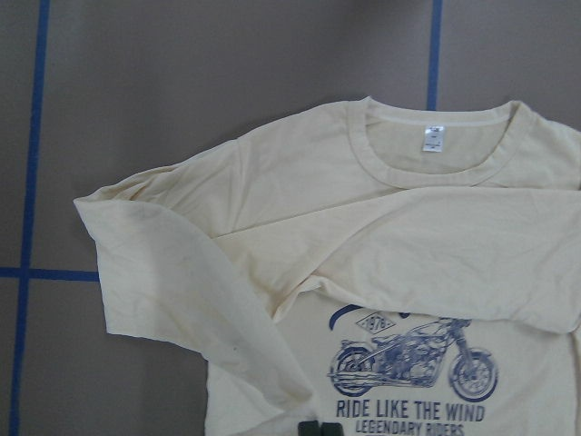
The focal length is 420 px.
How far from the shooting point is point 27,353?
1.367 feet

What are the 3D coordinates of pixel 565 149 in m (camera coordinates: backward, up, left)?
(-0.439, 0.074, -0.286)

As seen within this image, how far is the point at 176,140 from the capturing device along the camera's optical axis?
0.425 meters

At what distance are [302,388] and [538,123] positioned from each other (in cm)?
38.0

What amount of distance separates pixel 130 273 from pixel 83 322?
0.373 ft

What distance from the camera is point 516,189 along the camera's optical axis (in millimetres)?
436

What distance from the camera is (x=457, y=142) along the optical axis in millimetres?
435

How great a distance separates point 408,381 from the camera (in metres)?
0.430

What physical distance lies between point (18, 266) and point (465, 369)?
46.1cm

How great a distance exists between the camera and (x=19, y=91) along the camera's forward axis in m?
0.418

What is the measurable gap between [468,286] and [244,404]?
10.09 inches

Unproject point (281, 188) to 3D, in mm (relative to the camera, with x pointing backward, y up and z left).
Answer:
(-428, 33, 9)

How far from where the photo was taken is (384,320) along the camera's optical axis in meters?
0.431

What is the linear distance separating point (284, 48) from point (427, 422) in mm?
407

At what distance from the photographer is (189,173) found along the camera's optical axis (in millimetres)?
422

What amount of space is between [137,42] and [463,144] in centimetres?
34.7

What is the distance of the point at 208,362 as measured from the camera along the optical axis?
0.424 m

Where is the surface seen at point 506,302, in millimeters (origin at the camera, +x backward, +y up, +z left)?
(-434, -85, -221)
